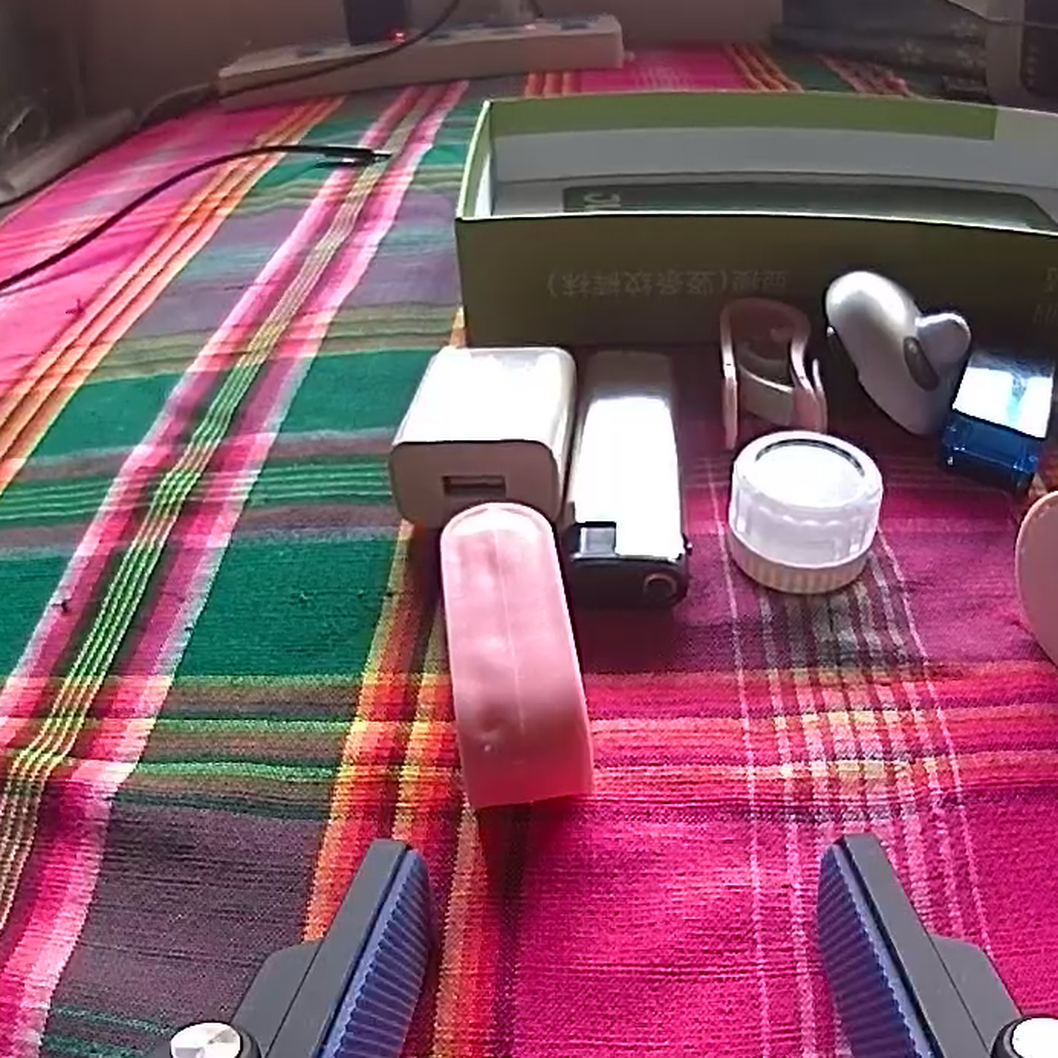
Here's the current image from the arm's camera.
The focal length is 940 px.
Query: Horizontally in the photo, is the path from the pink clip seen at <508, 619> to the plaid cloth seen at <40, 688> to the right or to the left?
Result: left
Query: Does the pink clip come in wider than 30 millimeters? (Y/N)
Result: N
